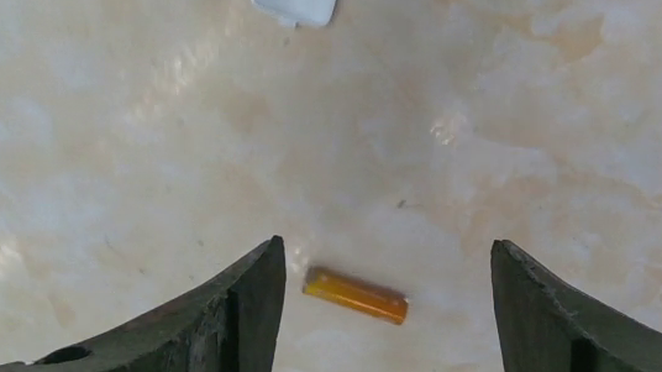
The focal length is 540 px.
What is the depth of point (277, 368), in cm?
22.9
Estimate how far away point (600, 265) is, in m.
0.229
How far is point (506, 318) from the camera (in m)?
0.129
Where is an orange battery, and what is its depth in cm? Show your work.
Location: (369, 298)
Edge pixels: (306, 277), (407, 311)
Span in the image = √((407 - 306)² + (311 - 277)²) = 107 px
Actual span ≈ 4.4 cm
Distance from the camera = focal length × actual span / span in the image = 540 × 4.4 / 107 = 22.2 cm
